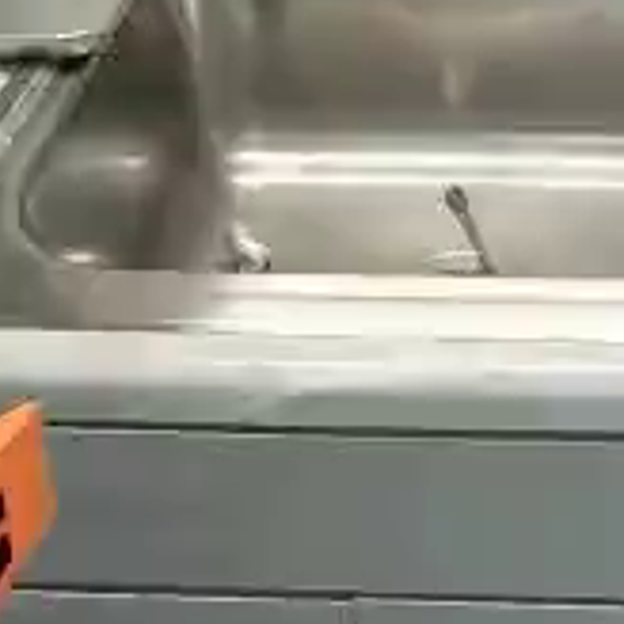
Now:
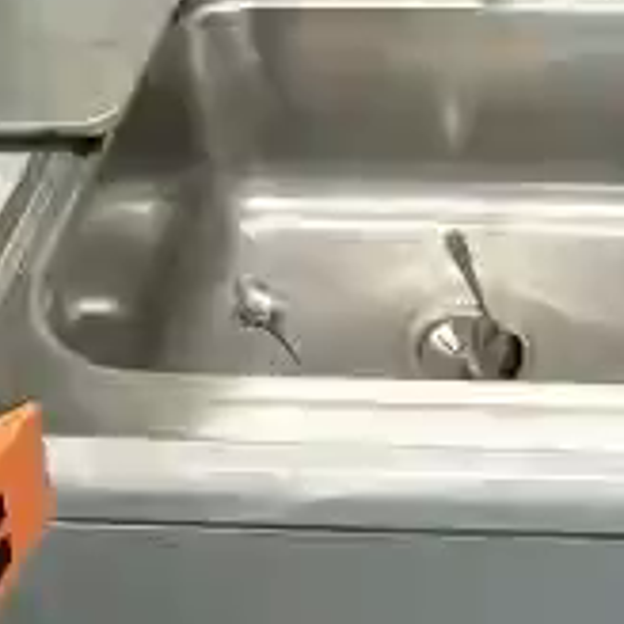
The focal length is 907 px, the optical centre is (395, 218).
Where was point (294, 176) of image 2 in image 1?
[289, 130]
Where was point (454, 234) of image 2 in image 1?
[453, 187]
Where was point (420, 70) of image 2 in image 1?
[419, 15]
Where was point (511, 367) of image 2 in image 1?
hidden
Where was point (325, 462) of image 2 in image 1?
[316, 354]
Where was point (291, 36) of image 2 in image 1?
out of view
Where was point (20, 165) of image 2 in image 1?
out of view
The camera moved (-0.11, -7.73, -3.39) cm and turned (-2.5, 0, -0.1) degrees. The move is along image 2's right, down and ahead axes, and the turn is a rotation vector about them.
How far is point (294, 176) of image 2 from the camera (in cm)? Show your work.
Same point in image 1: (289, 130)
Lens distortion: small
Corrected for the turn = (289, 130) rotated by (2.5, 0, 0.1) degrees = (289, 90)
Disparity in y = 90 - 176 = -86 px
Pixels from centre = 90 - 218 = -128 px
Depth = (focal length * move down - pixels from centre * move ahead) / disparity = (907 * (-7.73) - (-128) * (-3.39)) / (-86) = (-7011.11 - 433.92) / (-86) = -7445.03 / (-86) = 86.6 cm
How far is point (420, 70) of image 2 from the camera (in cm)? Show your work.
Same point in image 1: (419, 15)
Lens distortion: small
Corrected for the turn = (419, 15) rotated by (2.5, 0, 0.1) degrees = (420, -27)
Disparity in y = -27 - 70 = -97 px
Pixels from centre = -27 - 218 = -245 px
Depth = (focal length * move down - pixels from centre * move ahead) / disparity = (907 * (-7.73) - (-245) * (-3.39)) / (-97) = (-7011.11 - 830.55) / (-97) = -7841.66 / (-97) = 80.8 cm
